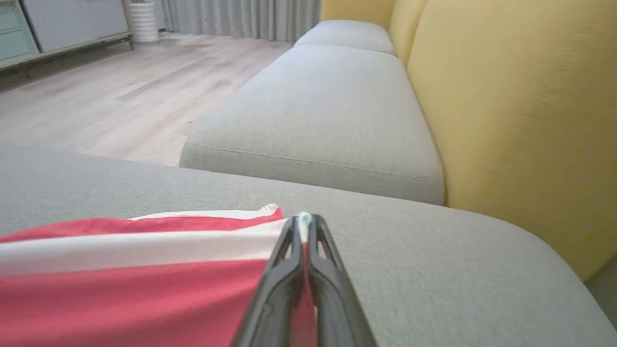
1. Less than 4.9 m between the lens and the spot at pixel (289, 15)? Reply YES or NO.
YES
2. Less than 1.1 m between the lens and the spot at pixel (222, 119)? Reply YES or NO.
YES
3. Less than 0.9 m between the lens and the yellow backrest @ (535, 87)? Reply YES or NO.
YES
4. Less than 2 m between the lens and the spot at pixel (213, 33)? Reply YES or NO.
NO
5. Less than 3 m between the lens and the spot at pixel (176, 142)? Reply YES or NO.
YES
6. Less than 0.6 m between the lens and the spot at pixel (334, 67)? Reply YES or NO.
NO
